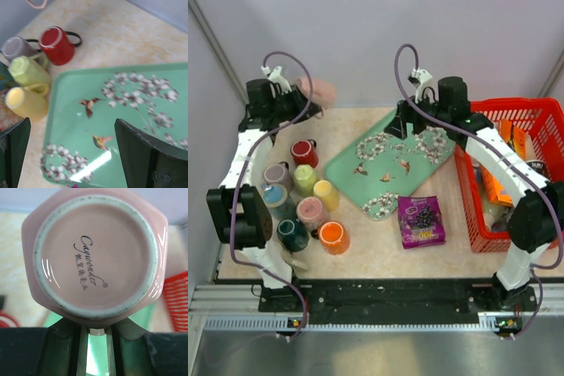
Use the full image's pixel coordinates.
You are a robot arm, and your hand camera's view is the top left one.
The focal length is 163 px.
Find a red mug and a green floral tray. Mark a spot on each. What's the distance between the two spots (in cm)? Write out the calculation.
Red mug: pixel (56, 43), depth: about 43.8 cm
Green floral tray: pixel (68, 82), depth: about 48.3 cm
Offset across the image: about 10.6 cm
Depth offset = 48.3 - 43.8 = 4.5 cm
Total distance = sqrt(offset across the image^2 + depth offset^2) = sqrt(10.6^2 + 4.5^2) = 11.5 cm
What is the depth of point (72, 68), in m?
0.50
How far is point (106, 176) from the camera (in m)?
0.37
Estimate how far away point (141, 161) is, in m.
0.09
